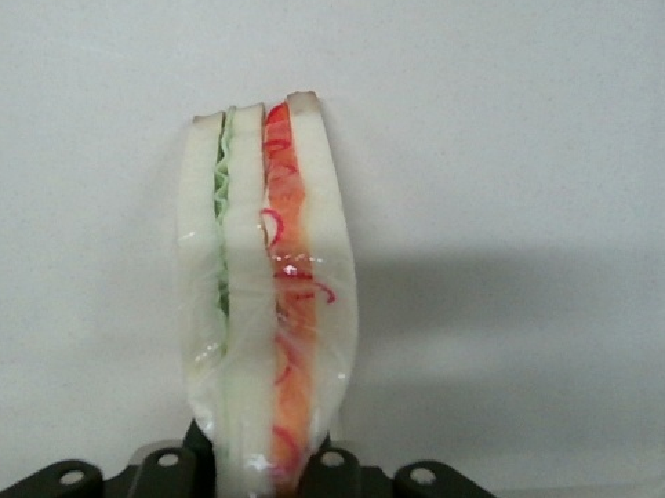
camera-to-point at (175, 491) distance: 0.105 m
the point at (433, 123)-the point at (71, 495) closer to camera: the point at (71, 495)
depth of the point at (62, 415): 0.207 m
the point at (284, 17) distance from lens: 0.194 m
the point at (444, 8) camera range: 0.197 m
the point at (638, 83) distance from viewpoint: 0.206 m
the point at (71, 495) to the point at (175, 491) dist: 0.020 m
